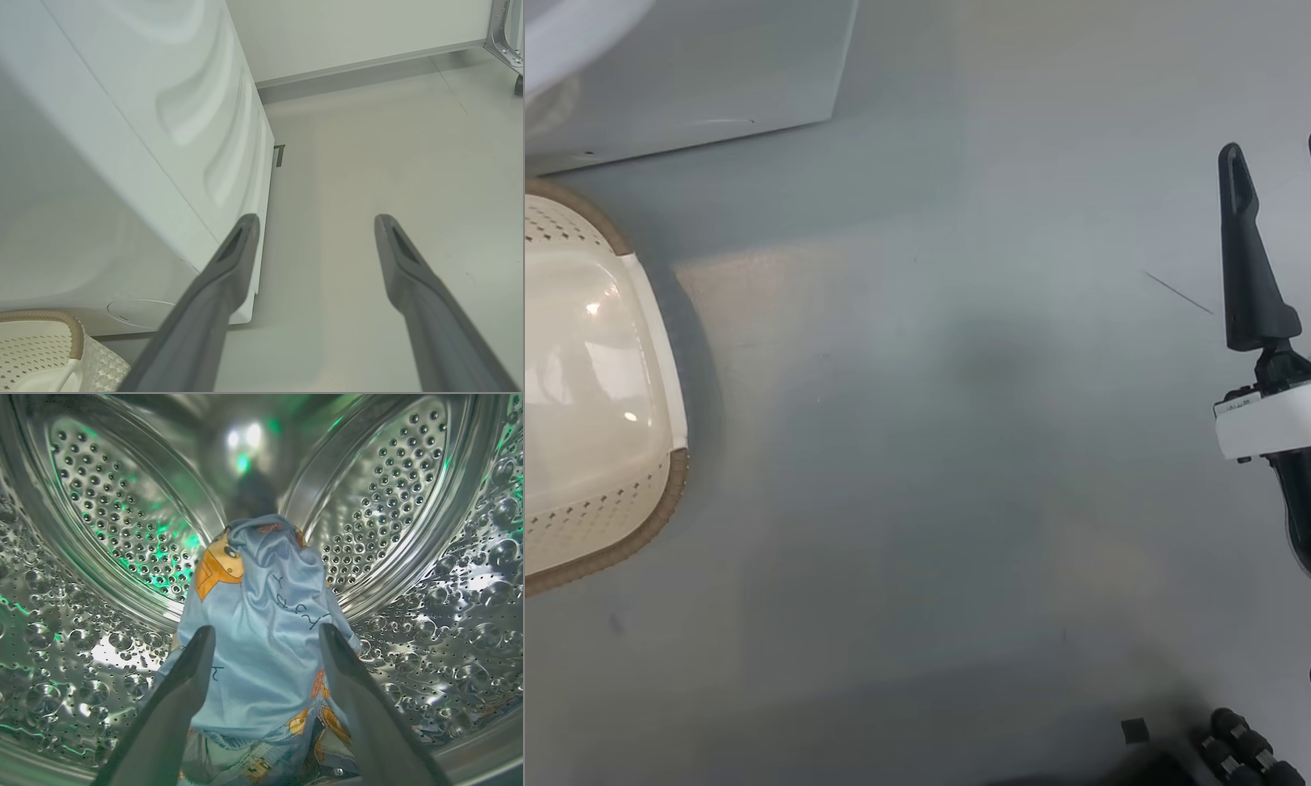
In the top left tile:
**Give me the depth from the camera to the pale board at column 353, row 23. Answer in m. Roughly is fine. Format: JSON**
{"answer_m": 0.75}

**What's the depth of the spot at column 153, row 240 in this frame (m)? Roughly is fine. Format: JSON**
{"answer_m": 0.28}

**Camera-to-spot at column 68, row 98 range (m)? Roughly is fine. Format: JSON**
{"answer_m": 0.20}

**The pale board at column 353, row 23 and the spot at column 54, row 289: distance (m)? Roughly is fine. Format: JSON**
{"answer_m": 0.82}

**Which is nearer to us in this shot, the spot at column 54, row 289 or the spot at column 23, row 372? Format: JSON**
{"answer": "spot at column 54, row 289"}

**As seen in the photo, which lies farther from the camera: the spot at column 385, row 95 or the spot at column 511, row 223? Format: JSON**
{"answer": "spot at column 385, row 95"}

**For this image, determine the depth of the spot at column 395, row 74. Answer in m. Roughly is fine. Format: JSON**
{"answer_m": 0.91}

